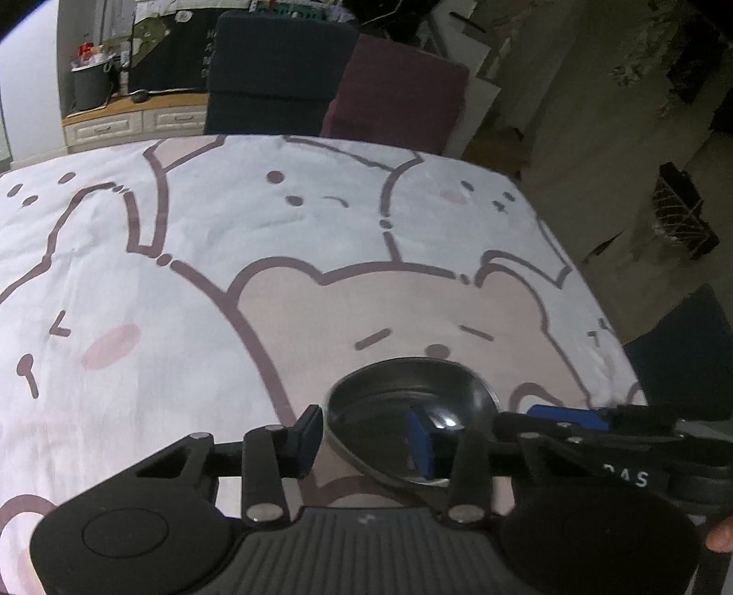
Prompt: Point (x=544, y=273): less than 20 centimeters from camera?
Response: No.

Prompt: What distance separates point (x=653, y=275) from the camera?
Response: 157.1 centimeters.

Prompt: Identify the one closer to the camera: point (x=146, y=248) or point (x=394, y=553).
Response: Point (x=394, y=553).

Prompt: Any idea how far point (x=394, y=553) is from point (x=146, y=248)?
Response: 29.1 centimeters.

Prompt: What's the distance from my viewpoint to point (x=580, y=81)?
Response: 168.0 centimeters.

